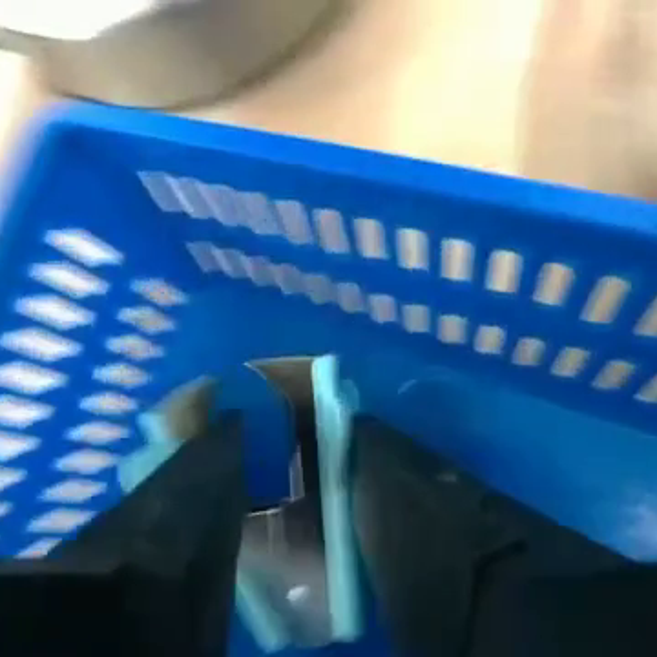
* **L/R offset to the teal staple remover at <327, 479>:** right by 0.2 inches
